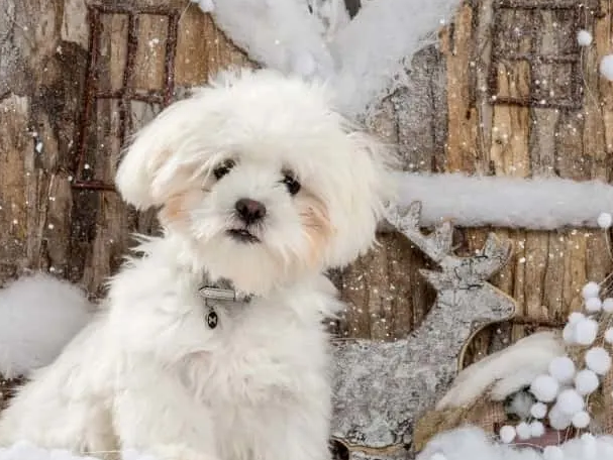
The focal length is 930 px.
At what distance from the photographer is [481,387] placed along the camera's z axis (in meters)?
1.96

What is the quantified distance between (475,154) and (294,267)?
572 mm

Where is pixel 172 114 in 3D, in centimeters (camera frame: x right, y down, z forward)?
(-27, -23, 185)

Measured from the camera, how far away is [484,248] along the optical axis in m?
2.09

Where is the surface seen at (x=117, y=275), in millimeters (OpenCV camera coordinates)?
(-409, 100, 2012)

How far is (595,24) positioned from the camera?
2.10 m

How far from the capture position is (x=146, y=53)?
210 centimetres

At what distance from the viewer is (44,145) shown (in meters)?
2.10

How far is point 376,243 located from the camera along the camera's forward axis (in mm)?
2139

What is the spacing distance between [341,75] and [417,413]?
2.53 feet

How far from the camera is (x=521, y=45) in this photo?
82.9 inches

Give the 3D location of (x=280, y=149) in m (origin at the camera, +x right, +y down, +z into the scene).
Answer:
(-0.05, -0.15, 1.75)

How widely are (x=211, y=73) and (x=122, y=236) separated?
0.43m

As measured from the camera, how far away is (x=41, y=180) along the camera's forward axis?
211cm

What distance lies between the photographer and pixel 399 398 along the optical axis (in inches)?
82.2

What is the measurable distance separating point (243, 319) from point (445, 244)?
51cm

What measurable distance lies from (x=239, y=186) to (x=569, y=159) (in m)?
0.82

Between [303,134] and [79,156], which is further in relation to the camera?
[79,156]

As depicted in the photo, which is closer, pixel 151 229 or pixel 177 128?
pixel 177 128

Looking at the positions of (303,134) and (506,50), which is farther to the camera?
(506,50)

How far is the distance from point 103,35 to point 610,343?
1274 millimetres
